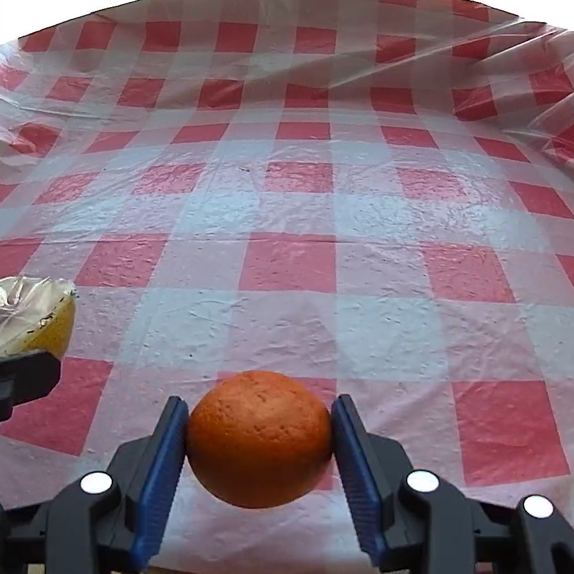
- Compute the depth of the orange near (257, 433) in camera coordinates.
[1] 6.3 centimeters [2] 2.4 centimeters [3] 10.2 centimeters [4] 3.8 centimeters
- [3]
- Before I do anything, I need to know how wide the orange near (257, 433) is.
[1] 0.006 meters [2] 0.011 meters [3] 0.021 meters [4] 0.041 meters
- [4]
